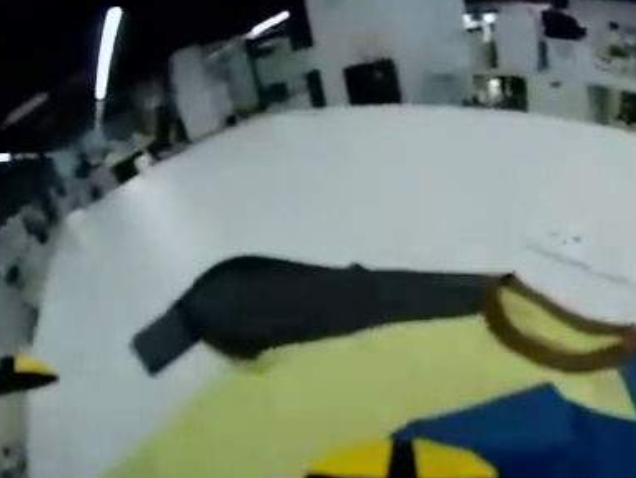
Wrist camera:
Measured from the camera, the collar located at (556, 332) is 20.4 centimetres away.
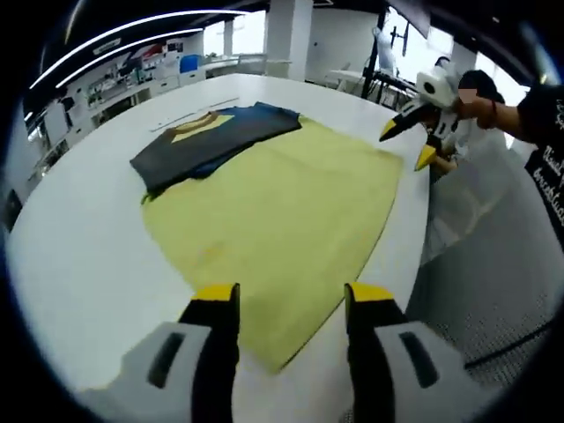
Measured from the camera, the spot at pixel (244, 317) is 12.6 centimetres away.
